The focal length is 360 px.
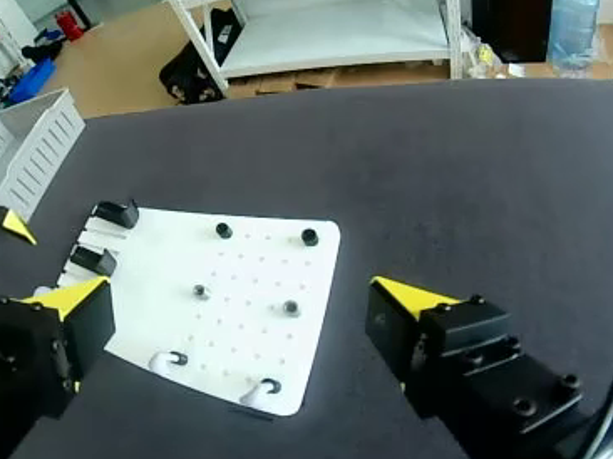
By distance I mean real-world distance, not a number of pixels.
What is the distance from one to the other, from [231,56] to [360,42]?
657 mm

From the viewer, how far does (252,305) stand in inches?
10.98

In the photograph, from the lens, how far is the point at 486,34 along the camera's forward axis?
48.45 inches

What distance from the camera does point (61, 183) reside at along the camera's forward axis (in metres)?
0.45

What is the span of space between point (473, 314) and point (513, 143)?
0.28 metres

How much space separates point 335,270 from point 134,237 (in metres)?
0.21

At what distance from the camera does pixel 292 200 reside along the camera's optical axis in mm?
326

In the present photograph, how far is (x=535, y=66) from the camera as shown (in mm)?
1209

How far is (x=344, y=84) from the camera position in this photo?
146.5cm

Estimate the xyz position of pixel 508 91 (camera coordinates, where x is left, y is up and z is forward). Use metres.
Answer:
(-0.227, 0.135, 0.320)

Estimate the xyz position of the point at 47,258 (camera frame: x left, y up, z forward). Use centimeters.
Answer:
(32.7, -5.4, 36.9)

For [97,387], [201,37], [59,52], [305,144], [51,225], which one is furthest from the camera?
[59,52]

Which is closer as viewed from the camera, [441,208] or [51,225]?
[441,208]

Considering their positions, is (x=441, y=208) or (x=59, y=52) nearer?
(x=441, y=208)

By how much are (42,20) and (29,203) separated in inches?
191.05

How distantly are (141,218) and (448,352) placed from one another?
1.156 ft

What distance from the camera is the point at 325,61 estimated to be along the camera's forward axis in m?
1.39

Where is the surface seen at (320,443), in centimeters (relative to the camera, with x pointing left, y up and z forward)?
(-1.6, -15.2, 21.8)

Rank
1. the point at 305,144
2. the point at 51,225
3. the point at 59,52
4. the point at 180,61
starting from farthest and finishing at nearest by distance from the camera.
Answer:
the point at 59,52 → the point at 180,61 → the point at 51,225 → the point at 305,144

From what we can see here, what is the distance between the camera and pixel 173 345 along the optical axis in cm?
27.5

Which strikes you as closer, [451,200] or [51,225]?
[451,200]

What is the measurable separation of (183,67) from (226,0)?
24.31 inches

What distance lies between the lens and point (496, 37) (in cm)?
119.6
